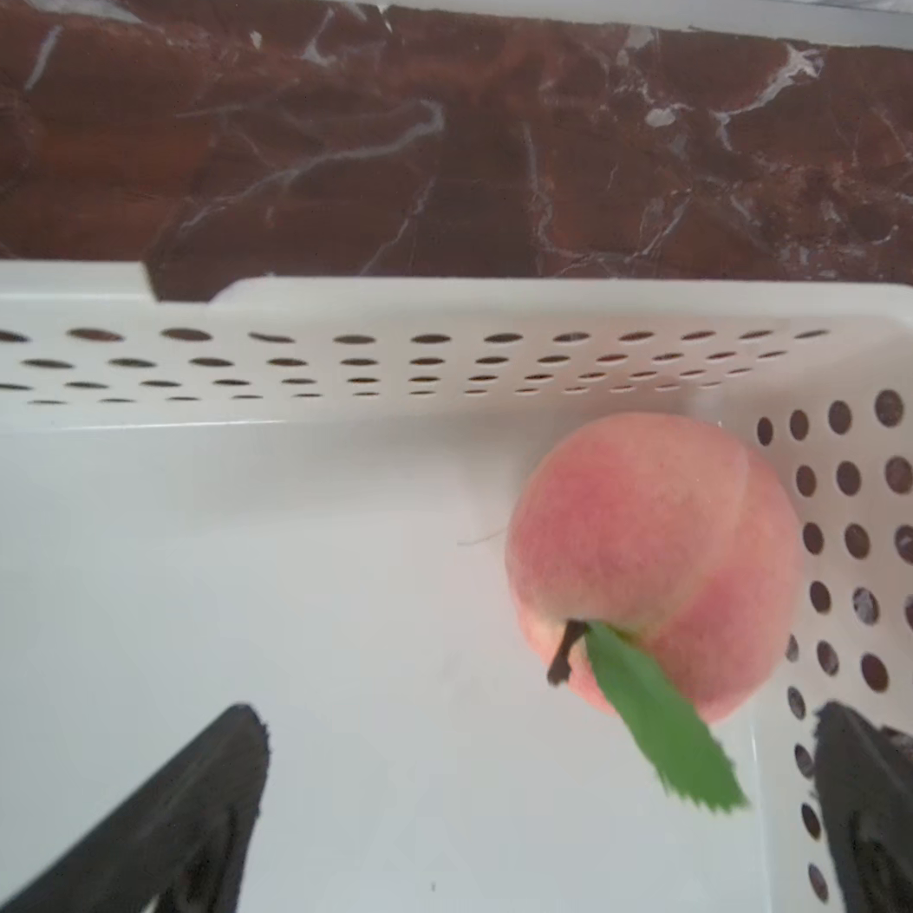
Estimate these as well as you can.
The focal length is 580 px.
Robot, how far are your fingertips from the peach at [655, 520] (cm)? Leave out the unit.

4.9

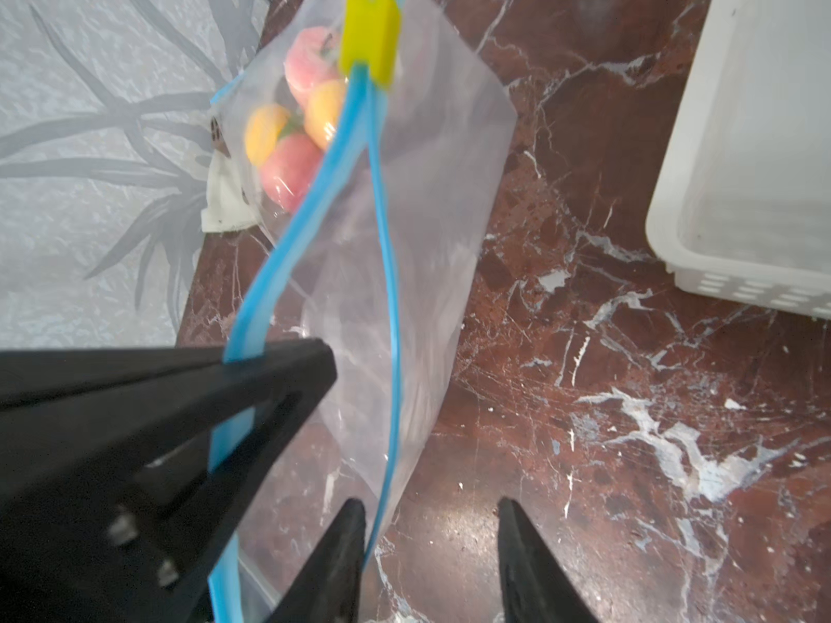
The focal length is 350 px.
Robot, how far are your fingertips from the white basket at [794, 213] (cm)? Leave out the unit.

23.9

